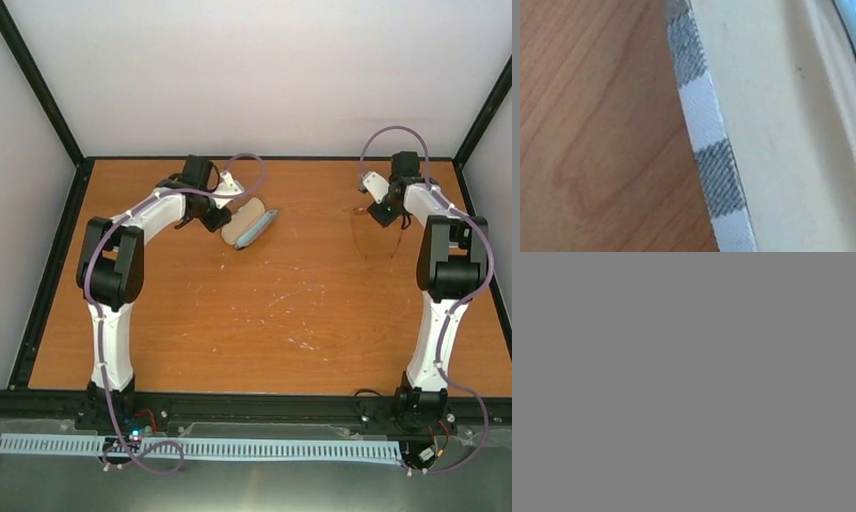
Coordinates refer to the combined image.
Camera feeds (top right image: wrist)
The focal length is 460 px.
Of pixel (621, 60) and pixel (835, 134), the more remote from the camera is pixel (621, 60).
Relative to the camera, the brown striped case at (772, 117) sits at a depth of 13.8 cm.
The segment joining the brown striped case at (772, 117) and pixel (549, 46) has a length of 8.7 cm.
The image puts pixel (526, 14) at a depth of 17.7 cm.
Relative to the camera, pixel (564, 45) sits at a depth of 17.2 cm.
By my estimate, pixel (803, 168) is 13.8 cm from the camera.
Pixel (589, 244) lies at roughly 15.6 cm from the camera.
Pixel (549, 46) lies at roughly 17.3 cm from the camera.
